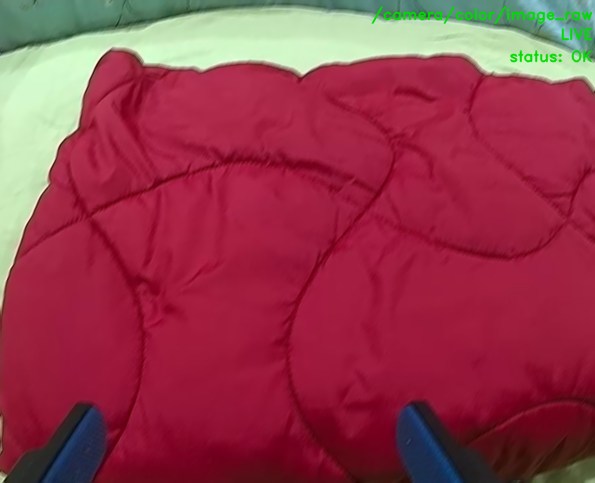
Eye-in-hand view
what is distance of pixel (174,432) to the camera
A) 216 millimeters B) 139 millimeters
B)
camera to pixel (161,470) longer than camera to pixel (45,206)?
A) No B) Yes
A)
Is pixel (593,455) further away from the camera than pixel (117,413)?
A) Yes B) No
A)
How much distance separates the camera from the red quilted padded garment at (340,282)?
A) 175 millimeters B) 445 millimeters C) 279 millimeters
A)
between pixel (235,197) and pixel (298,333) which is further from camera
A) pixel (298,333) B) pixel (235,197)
B)
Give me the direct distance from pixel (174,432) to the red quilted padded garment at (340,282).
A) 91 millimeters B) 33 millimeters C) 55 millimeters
A)
